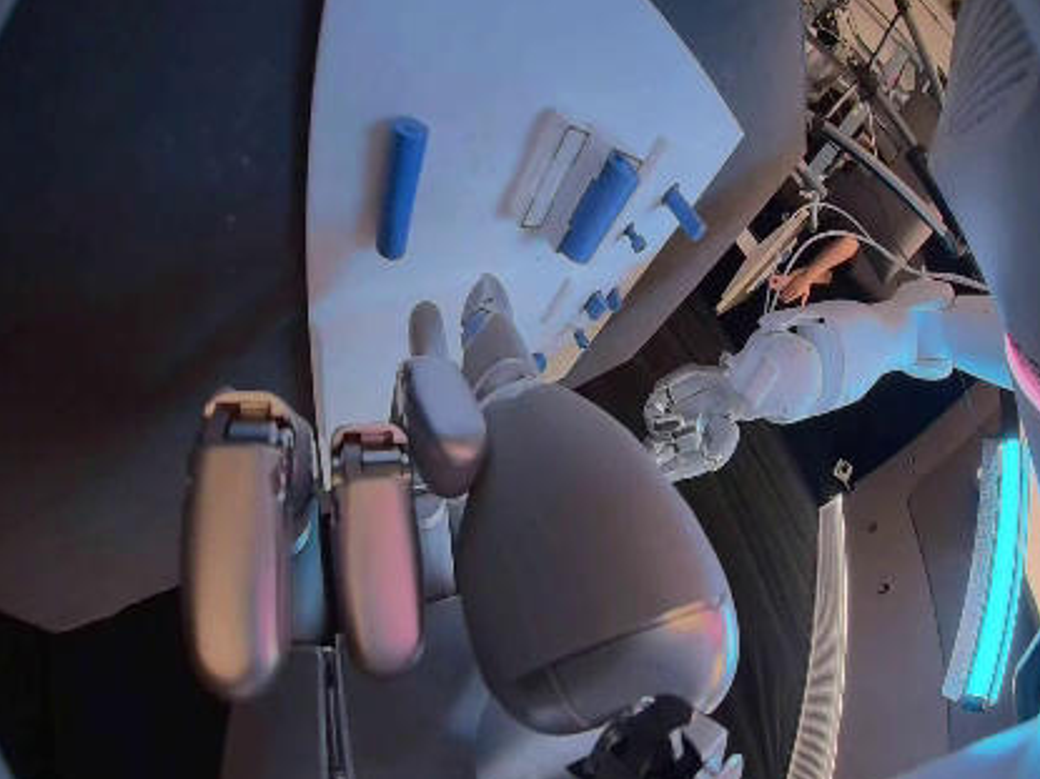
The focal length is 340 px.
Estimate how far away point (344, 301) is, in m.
0.165
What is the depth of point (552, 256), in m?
0.251
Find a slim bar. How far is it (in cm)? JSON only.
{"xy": [399, 186], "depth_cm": 11.8}
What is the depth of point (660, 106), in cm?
18.1
